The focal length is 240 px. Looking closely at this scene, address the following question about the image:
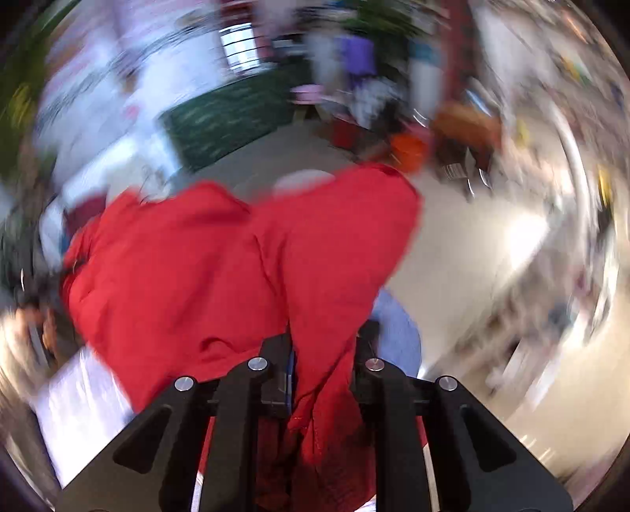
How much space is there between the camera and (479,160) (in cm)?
169.5

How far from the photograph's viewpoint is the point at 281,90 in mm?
2384

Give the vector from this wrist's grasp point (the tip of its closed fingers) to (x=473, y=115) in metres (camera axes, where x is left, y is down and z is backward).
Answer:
(-1.076, -0.987, -1.061)

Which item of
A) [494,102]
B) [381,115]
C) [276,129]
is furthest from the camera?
[276,129]

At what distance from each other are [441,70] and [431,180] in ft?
3.718

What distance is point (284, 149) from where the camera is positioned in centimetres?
219.4

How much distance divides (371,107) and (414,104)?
77.1 centimetres

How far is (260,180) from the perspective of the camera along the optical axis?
1880 millimetres

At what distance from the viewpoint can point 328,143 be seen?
2108 millimetres

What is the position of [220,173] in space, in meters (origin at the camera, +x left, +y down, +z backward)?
(0.908, -0.798, -2.142)

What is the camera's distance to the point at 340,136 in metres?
1.949

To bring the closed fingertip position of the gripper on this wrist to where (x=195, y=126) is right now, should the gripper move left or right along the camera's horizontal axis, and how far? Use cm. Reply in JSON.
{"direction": "left", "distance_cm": 119.2}

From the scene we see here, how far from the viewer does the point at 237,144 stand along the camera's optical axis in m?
2.383

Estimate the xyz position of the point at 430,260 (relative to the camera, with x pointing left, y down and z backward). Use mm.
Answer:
(-651, 25, -1271)

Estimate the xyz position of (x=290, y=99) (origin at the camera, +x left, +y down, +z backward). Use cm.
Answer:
(29.1, -189.3, -251.5)

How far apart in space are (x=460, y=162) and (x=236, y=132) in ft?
7.416

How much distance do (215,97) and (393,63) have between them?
1805 millimetres

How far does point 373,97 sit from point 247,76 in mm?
1498

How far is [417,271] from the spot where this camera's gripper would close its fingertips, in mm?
1236

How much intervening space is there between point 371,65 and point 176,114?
180.2 centimetres

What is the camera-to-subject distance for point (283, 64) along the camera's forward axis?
2276mm

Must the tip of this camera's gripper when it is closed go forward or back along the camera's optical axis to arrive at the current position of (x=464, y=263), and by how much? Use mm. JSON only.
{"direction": "forward", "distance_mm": 1089}

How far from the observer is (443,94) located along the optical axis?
1.599 m

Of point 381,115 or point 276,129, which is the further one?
point 276,129

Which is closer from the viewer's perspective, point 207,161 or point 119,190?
point 119,190

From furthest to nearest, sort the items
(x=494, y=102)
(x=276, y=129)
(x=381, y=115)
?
(x=276, y=129) → (x=381, y=115) → (x=494, y=102)
